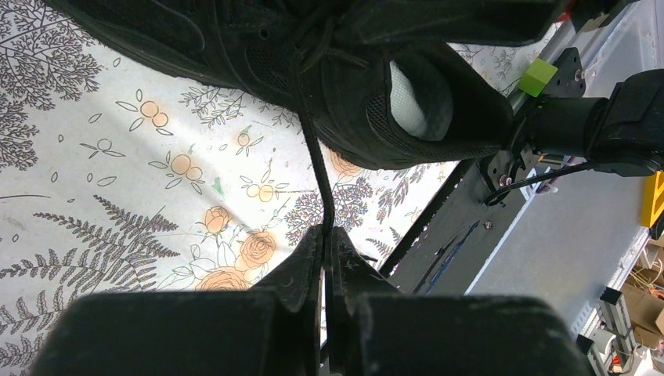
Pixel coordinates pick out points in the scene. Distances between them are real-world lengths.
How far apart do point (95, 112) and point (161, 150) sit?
0.125ft

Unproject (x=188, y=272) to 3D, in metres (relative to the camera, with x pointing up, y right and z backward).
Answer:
(-0.055, -0.099, -0.228)

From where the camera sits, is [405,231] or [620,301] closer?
[405,231]

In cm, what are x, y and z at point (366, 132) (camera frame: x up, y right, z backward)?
(3.2, 1.8, -18.2)

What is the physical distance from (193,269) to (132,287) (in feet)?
0.12

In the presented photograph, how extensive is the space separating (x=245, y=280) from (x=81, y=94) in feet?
0.51

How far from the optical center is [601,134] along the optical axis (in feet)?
1.01

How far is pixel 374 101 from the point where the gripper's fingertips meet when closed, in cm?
6.8

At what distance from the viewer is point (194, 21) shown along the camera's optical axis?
0.14 meters

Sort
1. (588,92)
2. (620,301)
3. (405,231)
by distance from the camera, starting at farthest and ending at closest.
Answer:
(620,301)
(588,92)
(405,231)

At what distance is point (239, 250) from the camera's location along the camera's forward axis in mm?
244

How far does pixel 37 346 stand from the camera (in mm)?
193

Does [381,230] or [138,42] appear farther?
[381,230]

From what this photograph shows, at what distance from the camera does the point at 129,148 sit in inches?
7.67

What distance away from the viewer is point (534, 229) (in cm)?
45.4

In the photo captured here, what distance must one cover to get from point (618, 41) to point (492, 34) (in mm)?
488

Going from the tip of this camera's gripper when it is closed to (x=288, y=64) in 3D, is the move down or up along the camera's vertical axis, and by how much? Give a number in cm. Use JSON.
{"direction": "up", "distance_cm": 7.5}

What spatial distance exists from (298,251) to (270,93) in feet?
0.31

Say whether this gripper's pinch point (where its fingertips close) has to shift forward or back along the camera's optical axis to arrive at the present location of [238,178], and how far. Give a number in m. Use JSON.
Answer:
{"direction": "forward", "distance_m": 0.083}

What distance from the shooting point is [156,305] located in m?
0.03

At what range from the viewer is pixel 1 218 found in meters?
0.17

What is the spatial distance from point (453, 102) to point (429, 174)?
0.379ft

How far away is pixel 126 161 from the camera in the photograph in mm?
196

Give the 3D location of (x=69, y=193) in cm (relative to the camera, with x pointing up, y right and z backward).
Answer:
(-0.1, -14.7, -18.5)

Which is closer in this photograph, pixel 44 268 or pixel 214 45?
pixel 214 45

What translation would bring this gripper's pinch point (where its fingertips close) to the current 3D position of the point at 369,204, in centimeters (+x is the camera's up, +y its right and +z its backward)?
(0.8, 3.3, -14.8)

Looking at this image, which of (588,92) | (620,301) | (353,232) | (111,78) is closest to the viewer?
(111,78)
